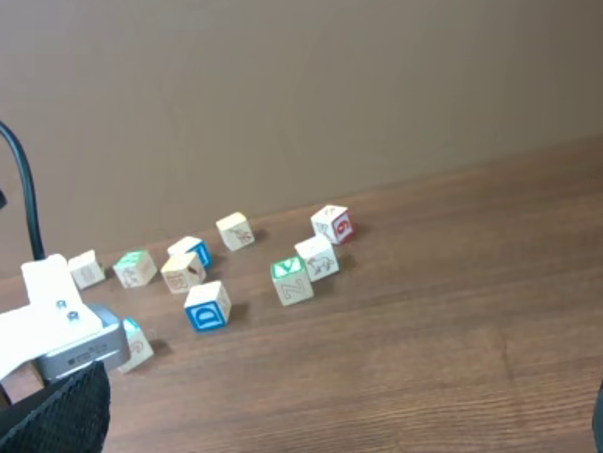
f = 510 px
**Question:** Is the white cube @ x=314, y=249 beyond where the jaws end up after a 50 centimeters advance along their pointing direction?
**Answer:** No

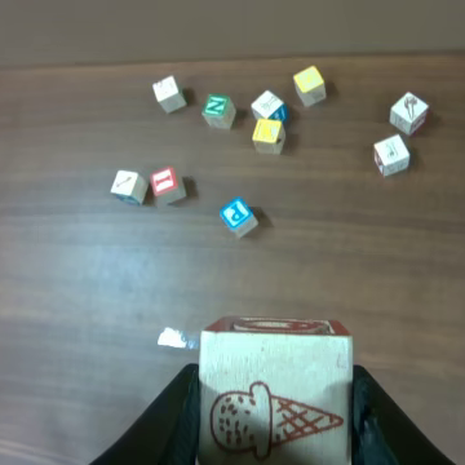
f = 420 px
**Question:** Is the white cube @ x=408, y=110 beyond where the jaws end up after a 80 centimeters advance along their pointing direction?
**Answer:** No

